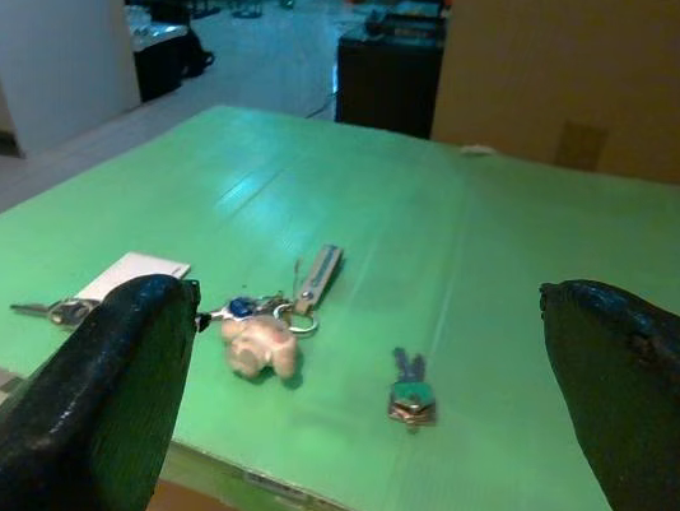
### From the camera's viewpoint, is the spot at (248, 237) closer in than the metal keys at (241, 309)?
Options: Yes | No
No

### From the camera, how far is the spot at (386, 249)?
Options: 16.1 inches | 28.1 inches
16.1 inches

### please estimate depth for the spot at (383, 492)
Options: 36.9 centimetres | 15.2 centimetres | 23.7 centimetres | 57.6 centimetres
23.7 centimetres

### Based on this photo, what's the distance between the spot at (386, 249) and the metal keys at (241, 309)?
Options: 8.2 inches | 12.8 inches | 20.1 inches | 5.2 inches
5.2 inches

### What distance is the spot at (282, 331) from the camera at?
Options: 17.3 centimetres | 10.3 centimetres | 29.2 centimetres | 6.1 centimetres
29.2 centimetres

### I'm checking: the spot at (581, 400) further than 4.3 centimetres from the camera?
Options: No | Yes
Yes

